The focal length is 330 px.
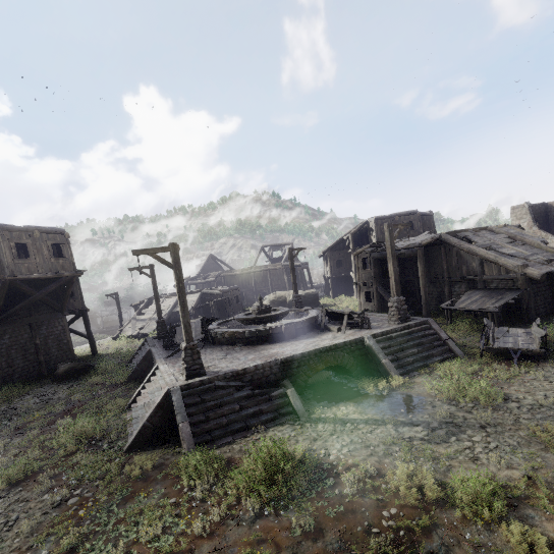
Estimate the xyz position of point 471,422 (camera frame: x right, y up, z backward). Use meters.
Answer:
(5.37, -4.07, -8.98)

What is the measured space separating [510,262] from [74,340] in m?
44.9

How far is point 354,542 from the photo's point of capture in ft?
18.9

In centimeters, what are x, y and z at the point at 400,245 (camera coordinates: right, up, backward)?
(862, 206, -2324)

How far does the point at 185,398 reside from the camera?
34.0 ft

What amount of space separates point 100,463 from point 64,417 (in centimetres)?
582

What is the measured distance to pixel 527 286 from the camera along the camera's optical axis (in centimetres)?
1867

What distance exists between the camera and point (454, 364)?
40.3 feet

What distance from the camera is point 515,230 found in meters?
25.4

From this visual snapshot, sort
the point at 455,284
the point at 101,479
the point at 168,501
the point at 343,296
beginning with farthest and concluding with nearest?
the point at 343,296 > the point at 455,284 > the point at 101,479 > the point at 168,501

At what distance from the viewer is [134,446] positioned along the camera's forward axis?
9.73 m

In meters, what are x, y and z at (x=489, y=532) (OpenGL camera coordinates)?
(3.74, -4.52, -5.61)

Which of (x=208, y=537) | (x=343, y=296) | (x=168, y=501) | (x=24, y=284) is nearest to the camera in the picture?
(x=208, y=537)

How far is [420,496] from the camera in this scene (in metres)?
6.45

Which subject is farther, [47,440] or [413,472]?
[47,440]

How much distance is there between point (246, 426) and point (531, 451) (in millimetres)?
7282

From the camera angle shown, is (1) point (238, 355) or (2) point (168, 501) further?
(1) point (238, 355)

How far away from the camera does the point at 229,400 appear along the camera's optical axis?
10472mm

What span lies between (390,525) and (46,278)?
23.7 metres

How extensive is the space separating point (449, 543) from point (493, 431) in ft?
12.7

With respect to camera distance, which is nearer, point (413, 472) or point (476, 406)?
point (413, 472)

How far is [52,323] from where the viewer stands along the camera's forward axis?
2230 cm

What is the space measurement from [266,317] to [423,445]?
32.4 ft
